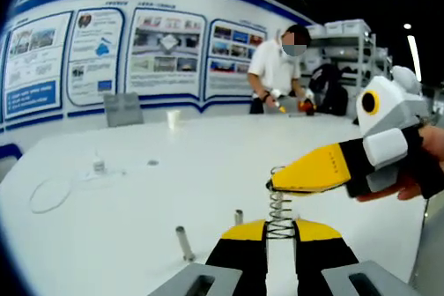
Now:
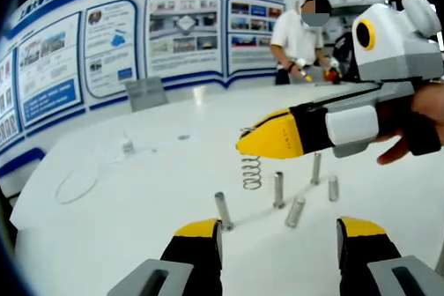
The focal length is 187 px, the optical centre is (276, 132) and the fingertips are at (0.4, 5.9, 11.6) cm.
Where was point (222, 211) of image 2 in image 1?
[183, 244]
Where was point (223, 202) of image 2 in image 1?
[183, 235]
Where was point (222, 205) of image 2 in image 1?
[183, 238]
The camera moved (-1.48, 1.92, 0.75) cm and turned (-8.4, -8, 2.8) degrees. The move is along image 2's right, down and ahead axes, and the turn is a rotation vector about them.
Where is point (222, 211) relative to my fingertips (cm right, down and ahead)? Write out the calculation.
Match in image 1: (183, 244)
Lens distortion: too large to triangulate
Depth: about 20.0 cm
Right of the camera: about -6.3 cm
Down from the camera: about 9.4 cm
From the fingertips = (right, down, depth) - fingertips = (-6.3, 9.4, 20.0) - (0.4, 5.9, 11.6) = (-6.7, 3.5, 8.4) cm
Between the fingers? no
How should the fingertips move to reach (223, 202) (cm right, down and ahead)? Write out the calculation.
Match in image 1: (183, 235)
Lens distortion: too large to triangulate
Depth: about 19.7 cm
Right of the camera: about -6.0 cm
Down from the camera: about 8.0 cm
From the fingertips = (right, down, depth) - fingertips = (-6.0, 8.0, 19.7) - (0.4, 5.9, 11.6) = (-6.4, 2.1, 8.1) cm
Between the fingers? no
